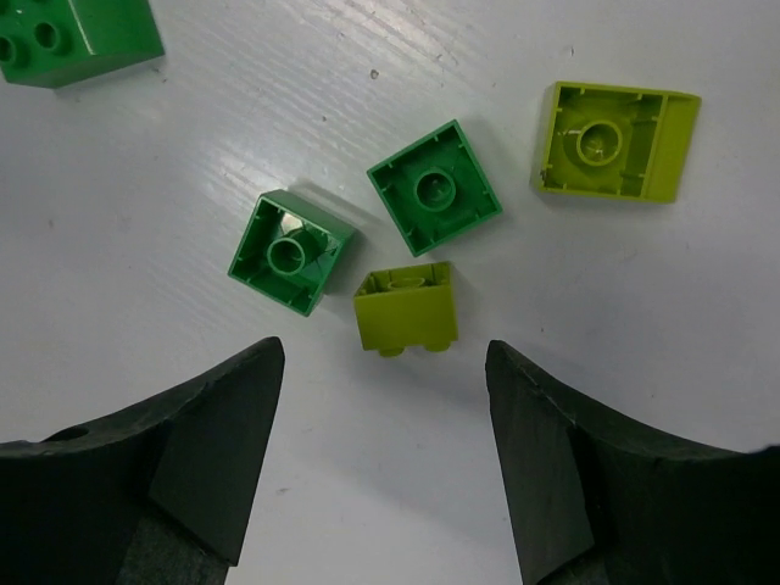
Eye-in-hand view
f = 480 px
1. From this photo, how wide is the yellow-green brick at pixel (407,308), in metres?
0.032 metres
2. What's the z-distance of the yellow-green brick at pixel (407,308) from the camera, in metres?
0.153 metres
